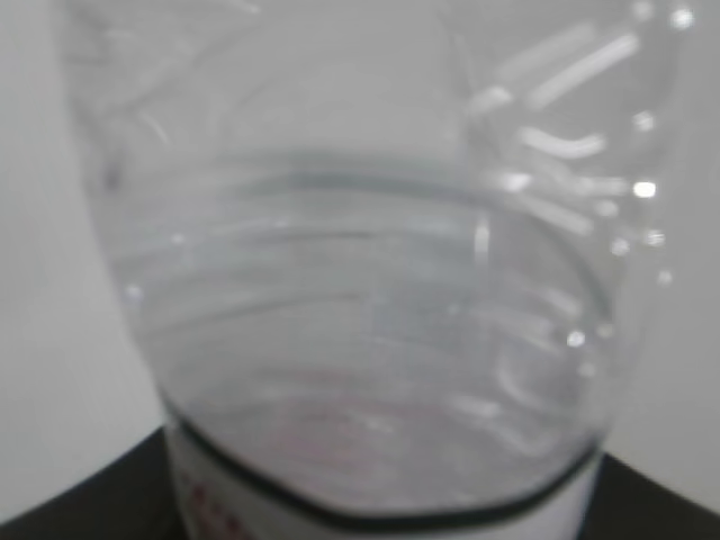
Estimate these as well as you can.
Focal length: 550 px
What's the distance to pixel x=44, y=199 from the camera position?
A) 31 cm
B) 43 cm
A
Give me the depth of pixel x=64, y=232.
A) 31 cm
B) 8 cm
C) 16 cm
A
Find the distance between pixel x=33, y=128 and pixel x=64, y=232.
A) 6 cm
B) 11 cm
A
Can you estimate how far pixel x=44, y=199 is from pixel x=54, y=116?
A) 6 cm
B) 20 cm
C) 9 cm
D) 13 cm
A
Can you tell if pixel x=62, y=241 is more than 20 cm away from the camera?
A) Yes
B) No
A
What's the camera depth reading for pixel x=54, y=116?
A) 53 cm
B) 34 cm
B
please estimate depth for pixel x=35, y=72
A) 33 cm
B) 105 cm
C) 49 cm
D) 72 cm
A
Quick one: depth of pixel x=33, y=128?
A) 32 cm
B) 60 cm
A
